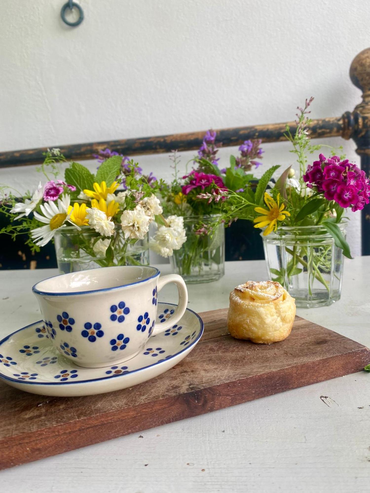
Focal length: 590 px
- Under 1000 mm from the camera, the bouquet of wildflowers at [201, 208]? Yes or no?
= Yes.
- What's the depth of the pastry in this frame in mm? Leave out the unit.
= 430
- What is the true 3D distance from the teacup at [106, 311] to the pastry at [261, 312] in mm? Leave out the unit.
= 118
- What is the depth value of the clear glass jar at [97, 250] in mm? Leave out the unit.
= 560
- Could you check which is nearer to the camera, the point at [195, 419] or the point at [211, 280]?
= point at [195, 419]
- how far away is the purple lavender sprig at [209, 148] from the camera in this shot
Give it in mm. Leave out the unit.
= 741
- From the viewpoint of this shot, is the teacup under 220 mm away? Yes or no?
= No.
